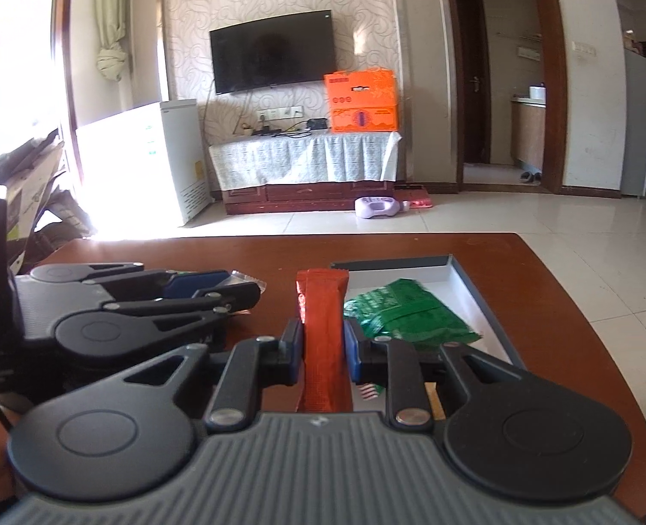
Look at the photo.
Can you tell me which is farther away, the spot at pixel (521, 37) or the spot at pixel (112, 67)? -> The spot at pixel (521, 37).
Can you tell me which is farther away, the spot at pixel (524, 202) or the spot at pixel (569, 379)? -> The spot at pixel (524, 202).
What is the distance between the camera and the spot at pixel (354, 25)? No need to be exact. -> ~1.8 m.
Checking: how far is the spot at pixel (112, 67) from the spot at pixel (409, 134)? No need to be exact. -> ~2.5 m.
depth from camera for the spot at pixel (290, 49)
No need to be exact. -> ~1.9 m.
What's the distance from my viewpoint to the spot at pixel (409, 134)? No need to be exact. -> ~2.1 m.
